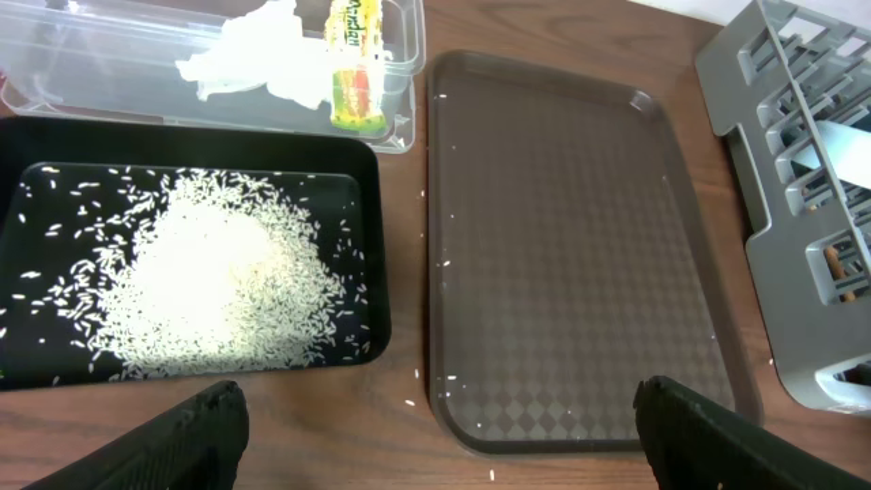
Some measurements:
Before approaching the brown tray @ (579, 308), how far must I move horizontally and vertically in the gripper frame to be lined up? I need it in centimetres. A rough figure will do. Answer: 13 right and 15 down
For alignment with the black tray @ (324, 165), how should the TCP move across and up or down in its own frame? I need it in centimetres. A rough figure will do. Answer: 10 left and 3 down
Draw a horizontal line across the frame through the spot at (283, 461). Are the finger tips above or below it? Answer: above
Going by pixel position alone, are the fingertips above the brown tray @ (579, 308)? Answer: no
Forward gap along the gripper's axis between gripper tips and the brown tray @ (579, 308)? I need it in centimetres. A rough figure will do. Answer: 26
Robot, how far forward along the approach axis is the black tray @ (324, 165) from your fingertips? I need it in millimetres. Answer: 302
